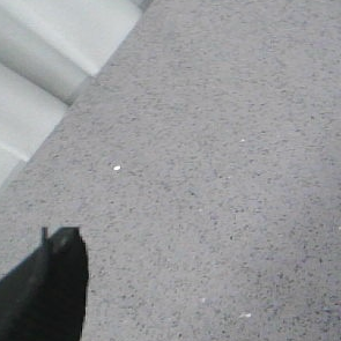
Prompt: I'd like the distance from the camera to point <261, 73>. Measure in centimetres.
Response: About 52.2cm.

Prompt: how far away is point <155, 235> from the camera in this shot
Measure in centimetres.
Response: Approximately 51.2cm.

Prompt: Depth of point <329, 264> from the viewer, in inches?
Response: The depth is 17.0in.

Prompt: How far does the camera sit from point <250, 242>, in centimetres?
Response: Around 46.9cm.

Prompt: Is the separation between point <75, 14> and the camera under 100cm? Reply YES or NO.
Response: YES.

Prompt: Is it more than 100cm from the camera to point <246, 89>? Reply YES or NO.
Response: NO.

